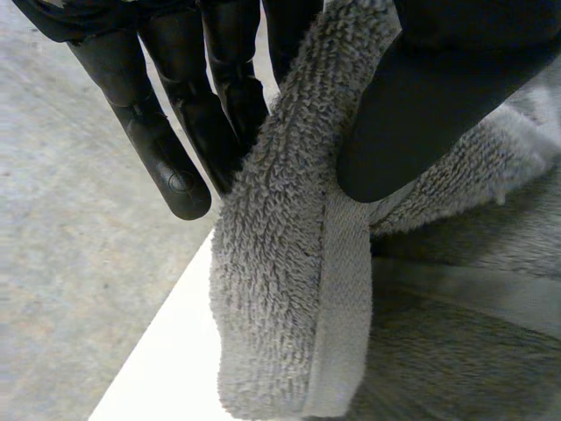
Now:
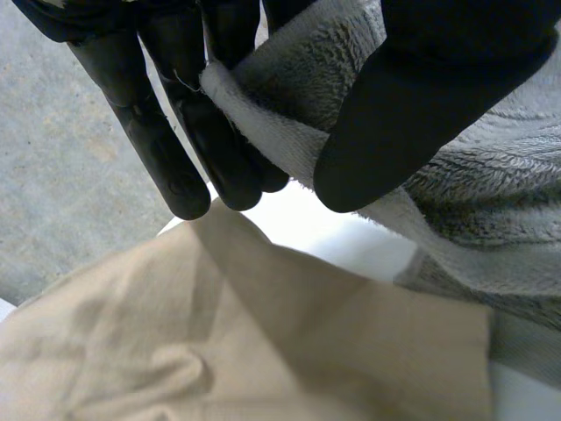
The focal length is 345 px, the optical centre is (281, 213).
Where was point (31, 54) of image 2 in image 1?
out of view
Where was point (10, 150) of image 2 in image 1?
out of view
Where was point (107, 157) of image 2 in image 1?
[42, 333]
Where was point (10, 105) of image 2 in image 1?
out of view
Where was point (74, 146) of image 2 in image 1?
[6, 332]
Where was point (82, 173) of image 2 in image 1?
[18, 356]
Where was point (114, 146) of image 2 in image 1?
[48, 321]
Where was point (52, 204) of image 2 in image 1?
out of view
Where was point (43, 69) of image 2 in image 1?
out of view
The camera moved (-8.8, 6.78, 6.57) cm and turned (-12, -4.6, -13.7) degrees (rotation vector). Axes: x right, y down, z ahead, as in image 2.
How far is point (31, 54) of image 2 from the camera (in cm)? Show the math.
Match in image 1: out of view, so can't triangulate
Estimated depth: about 45.2 cm
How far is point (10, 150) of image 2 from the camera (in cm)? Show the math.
Match in image 1: out of view, so can't triangulate
Estimated depth: about 46.9 cm
